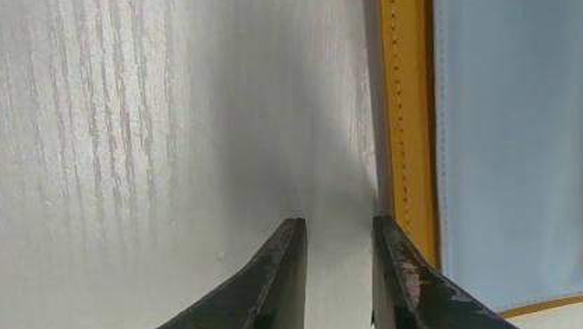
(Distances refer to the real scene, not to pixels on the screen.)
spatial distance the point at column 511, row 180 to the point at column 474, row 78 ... 2.9 cm
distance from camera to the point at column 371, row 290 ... 16.0 cm
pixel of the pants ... no pants in view
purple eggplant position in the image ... can't see any purple eggplant
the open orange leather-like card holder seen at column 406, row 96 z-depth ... 13.9 cm
